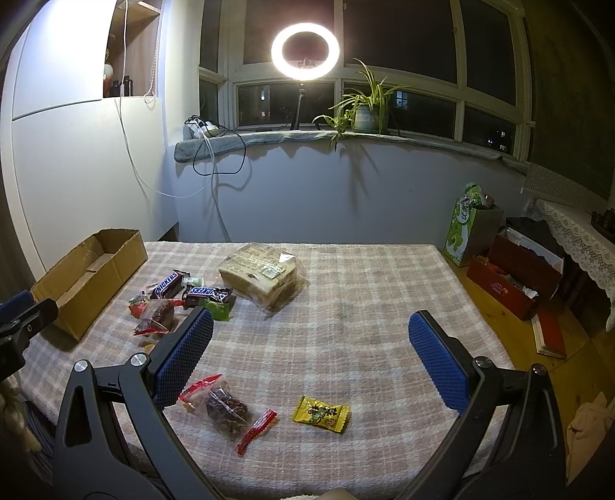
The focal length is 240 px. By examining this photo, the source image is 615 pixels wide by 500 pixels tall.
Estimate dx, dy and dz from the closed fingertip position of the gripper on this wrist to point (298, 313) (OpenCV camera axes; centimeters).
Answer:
(-1.5, 5.7, 17.8)

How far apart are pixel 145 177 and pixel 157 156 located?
10.0cm

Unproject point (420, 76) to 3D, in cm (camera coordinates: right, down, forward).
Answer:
(74.1, -110.9, 115.7)

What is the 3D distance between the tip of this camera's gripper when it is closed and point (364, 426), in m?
0.147

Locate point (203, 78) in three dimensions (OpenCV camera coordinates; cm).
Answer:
(-55.7, -87.4, 94.4)

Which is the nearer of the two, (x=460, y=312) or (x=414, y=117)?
(x=460, y=312)

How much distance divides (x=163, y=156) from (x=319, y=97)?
3.386 ft

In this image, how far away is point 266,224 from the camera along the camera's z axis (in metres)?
0.874

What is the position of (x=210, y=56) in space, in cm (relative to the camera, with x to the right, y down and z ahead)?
(-59.6, -112.9, 101.0)

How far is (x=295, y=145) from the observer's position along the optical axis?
2.423 ft

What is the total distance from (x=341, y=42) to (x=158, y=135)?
123.5cm

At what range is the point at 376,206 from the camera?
0.828 metres

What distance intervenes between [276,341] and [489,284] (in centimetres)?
74.7

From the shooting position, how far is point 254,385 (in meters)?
0.208

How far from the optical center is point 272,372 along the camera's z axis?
224 mm

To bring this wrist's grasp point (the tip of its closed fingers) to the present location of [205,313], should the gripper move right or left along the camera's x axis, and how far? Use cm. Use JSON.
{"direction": "left", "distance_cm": 4.9}

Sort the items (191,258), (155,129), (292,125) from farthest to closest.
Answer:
(292,125)
(155,129)
(191,258)

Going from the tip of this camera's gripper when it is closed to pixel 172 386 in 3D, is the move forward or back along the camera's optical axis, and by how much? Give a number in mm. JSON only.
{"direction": "back", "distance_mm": 68}

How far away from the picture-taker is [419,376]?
0.209 meters

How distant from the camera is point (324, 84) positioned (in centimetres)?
125.3

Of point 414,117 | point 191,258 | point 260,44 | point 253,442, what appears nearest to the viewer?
point 253,442

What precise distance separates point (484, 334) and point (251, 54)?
171.3 cm

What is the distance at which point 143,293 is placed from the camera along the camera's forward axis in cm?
31.8

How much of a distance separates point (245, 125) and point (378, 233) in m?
1.145

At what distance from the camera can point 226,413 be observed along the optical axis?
161 millimetres

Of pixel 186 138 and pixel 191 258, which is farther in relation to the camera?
pixel 186 138

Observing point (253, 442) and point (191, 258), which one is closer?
point (253, 442)
